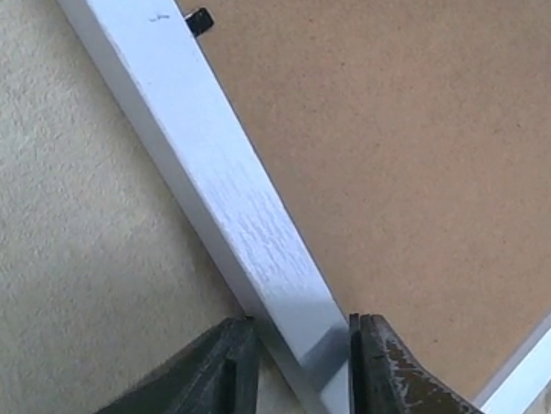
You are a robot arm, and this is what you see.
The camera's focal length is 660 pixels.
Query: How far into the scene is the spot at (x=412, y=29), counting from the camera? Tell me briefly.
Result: 0.167 m.
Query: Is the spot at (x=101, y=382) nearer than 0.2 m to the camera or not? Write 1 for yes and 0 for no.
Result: 1
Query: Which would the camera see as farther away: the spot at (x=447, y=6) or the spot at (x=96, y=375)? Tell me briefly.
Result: The spot at (x=447, y=6) is further away.
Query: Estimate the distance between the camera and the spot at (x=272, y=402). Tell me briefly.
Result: 0.157 m.
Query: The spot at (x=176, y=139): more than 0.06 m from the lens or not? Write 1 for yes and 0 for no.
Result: 1
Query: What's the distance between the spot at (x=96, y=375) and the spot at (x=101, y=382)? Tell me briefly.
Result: Roughly 0.002 m.
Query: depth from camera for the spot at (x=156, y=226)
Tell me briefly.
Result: I'd say 0.139 m.
